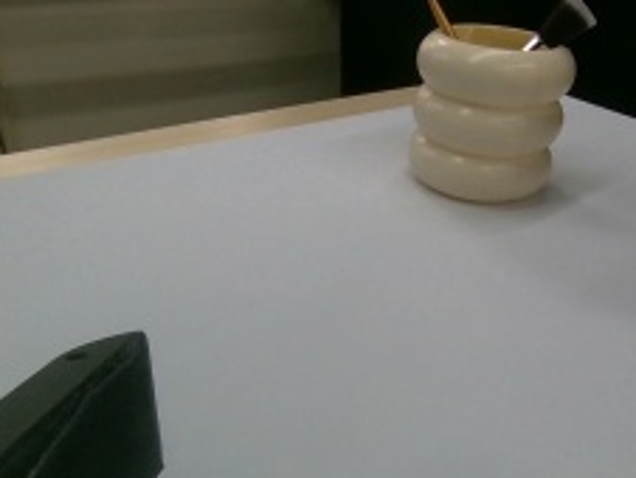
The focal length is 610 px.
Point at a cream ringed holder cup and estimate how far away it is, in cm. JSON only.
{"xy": [493, 85], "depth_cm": 36.9}
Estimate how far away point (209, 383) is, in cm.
25.1
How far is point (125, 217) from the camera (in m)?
0.360
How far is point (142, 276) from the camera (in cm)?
31.2
